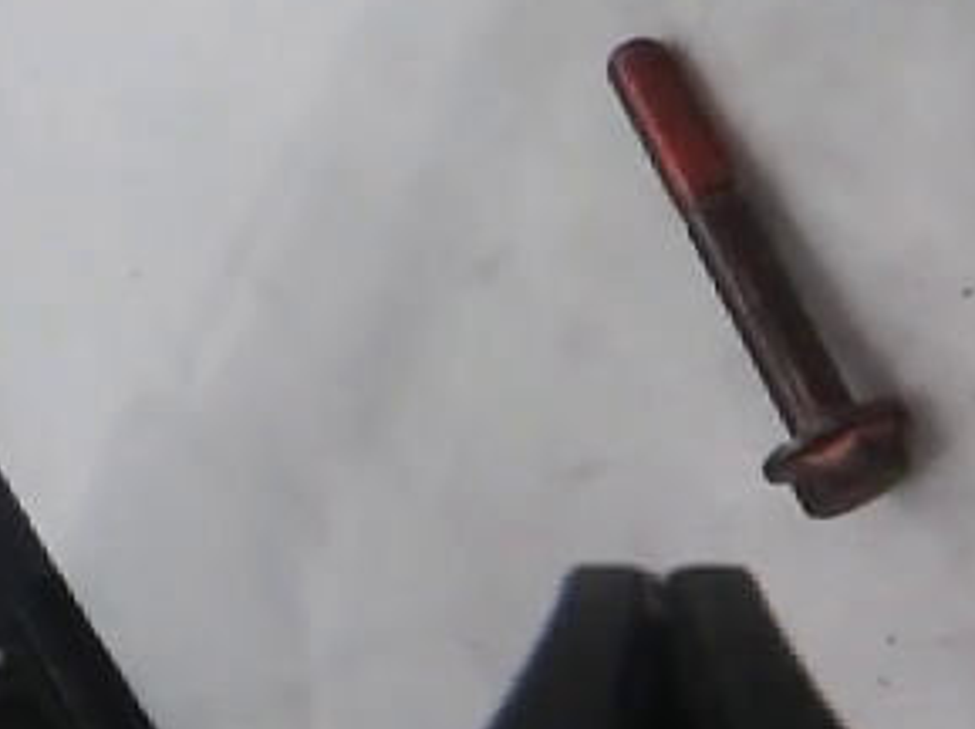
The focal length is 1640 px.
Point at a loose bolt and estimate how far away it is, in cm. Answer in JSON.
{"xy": [754, 288], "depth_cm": 22.6}
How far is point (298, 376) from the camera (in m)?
0.341
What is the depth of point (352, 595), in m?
0.339
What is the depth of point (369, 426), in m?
0.324
